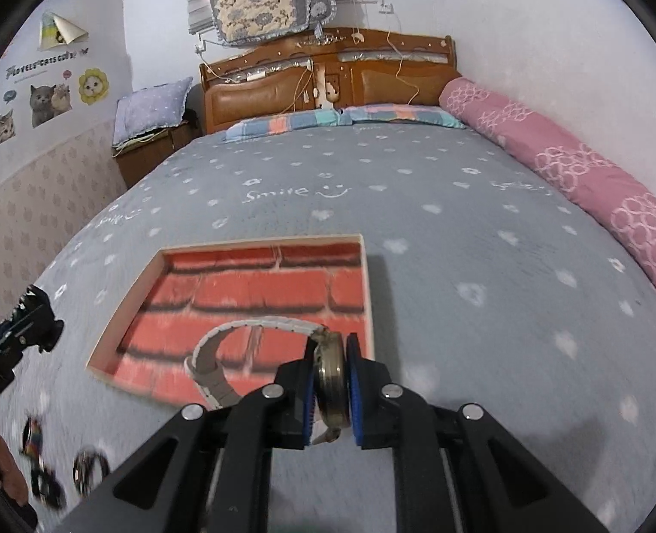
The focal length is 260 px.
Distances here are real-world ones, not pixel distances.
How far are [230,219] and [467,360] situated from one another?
46.7 cm

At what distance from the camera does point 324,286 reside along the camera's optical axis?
0.324 meters

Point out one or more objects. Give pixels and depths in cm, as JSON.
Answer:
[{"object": "white-strapped wristwatch", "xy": [326, 372], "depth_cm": 9.4}]

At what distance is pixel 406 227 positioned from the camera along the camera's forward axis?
0.414m

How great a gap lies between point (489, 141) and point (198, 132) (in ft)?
6.057

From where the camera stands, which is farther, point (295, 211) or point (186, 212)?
point (186, 212)

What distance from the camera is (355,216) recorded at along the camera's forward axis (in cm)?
45.6

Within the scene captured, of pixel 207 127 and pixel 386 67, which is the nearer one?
pixel 386 67

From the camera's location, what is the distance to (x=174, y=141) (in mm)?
1391

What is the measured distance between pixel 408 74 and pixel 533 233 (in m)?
1.507

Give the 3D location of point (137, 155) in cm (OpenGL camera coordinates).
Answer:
(-135.1, 80.0, -139.6)

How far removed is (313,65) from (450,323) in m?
1.770

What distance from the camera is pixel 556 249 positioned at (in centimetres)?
32.6

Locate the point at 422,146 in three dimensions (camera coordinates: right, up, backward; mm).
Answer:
(333, 427, -823)

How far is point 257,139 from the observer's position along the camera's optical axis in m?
1.132

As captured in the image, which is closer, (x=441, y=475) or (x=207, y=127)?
(x=441, y=475)

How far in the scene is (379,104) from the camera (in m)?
1.362

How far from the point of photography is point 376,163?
2.240 ft
